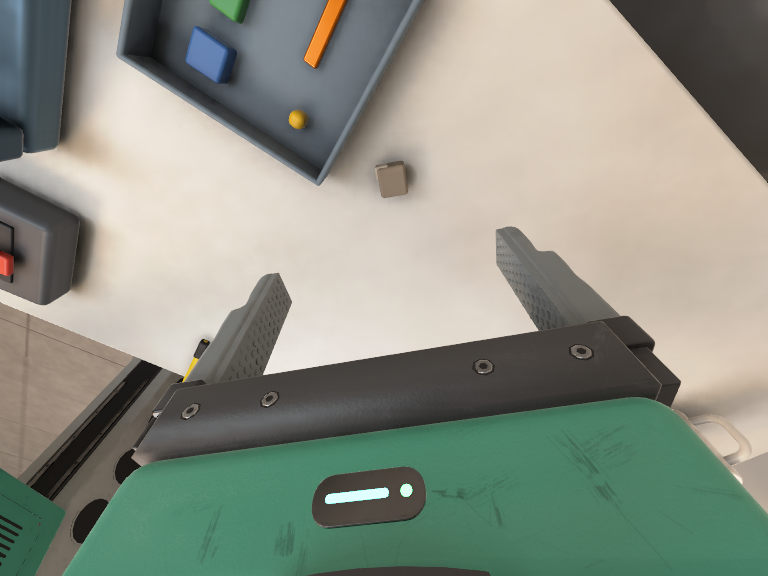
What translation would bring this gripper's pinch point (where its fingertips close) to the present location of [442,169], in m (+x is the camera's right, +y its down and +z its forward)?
(0.055, -0.104, 0.142)

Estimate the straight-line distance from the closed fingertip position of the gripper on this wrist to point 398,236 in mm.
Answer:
187

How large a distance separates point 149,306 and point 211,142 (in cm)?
23.9

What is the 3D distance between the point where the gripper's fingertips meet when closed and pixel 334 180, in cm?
18.6

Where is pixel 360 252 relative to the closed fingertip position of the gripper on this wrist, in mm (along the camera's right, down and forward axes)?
(-28, -30, 193)

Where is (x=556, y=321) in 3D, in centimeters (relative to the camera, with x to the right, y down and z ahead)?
(5.5, 1.1, 10.1)

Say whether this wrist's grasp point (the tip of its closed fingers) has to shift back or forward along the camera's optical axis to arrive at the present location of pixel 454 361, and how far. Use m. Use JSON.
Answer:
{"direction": "back", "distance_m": 0.091}

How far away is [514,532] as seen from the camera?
4.4 centimetres

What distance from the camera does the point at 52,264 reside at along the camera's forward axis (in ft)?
1.112

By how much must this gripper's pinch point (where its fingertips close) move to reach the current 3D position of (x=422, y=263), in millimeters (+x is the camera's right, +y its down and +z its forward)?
(43, -18, 198)

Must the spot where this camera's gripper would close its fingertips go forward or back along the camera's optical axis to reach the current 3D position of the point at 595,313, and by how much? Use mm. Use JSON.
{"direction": "back", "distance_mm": 72}

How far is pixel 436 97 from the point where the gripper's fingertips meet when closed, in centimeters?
19.5

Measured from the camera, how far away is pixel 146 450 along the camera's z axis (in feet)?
0.232

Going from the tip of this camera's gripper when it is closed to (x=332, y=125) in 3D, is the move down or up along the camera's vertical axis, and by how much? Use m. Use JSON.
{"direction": "up", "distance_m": 0.134}

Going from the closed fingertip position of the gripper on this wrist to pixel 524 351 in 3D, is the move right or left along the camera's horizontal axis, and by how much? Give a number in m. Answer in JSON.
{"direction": "right", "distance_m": 0.030}

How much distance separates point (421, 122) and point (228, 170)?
0.632 feet

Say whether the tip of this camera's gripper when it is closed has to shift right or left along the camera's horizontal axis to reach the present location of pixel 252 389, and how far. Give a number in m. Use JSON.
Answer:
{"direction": "left", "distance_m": 0.035}

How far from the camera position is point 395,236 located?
345 mm

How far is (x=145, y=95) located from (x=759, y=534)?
1.336 feet

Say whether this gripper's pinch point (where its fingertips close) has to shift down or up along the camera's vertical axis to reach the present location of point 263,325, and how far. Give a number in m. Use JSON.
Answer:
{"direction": "down", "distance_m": 0.027}
